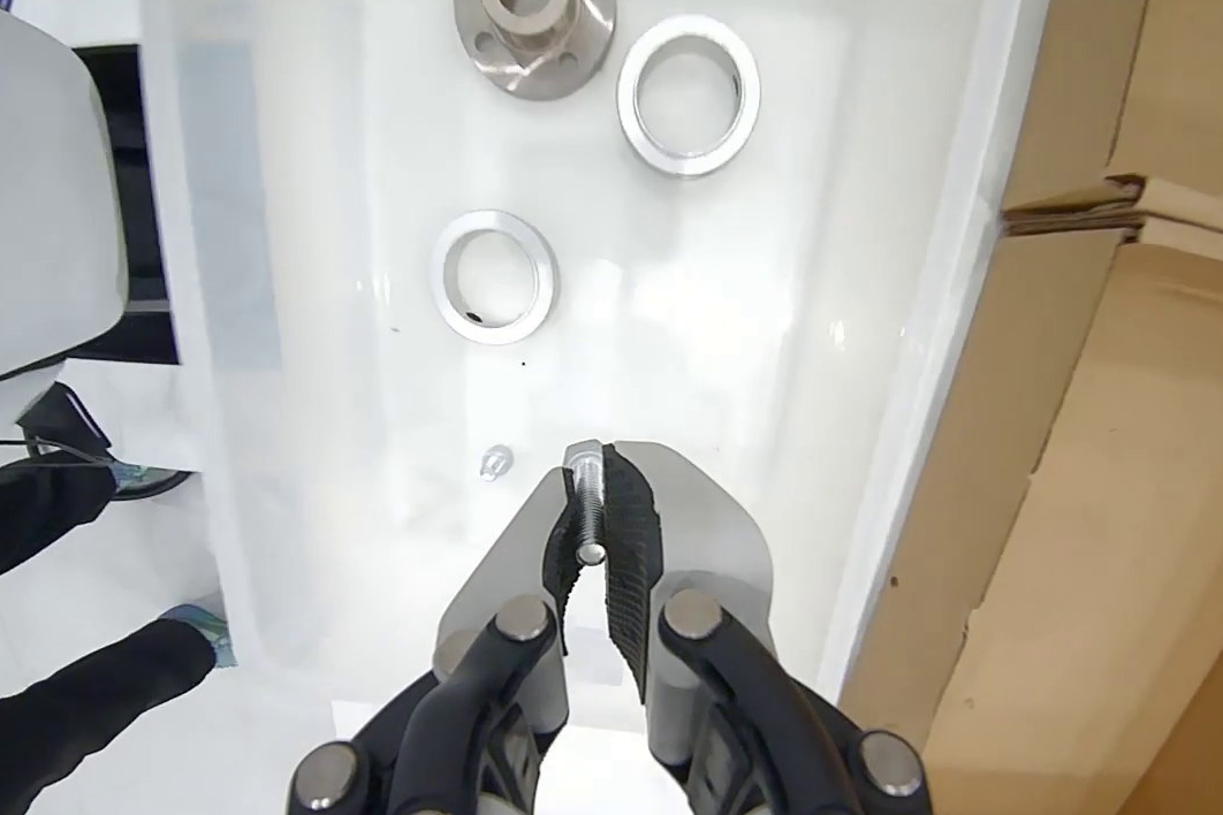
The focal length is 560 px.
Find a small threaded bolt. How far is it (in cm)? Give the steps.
Location: (582, 457)
Edge pixels: (583, 442), (587, 564)
Size in pixels = √((587 - 583)² + (564 - 442)²) = 122 px
Physical size ≈ 2.8 cm
Depth = focal length × physical size / size in pixels = 560 × 2.8 / 122 = 12.9 cm
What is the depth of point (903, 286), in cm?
21.4
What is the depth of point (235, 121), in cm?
20.6
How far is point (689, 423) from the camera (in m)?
0.241
